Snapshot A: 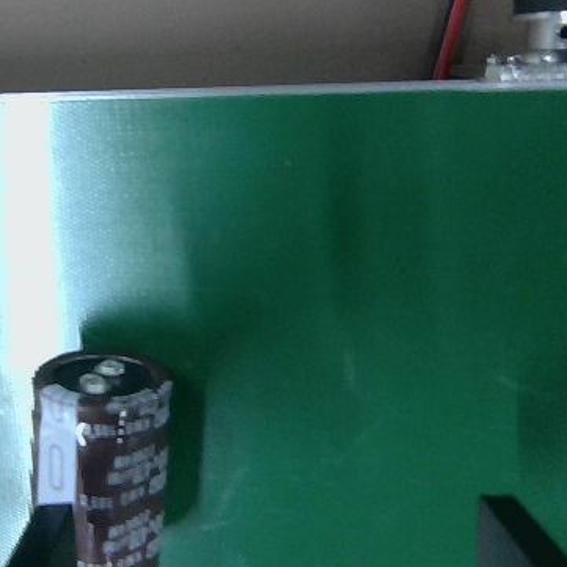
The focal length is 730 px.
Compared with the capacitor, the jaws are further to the right in the image.
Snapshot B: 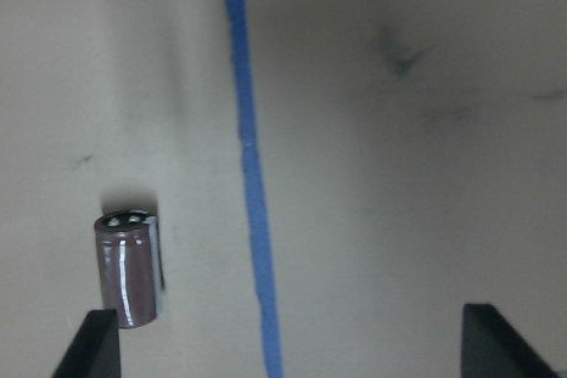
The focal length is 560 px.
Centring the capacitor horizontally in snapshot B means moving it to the right.
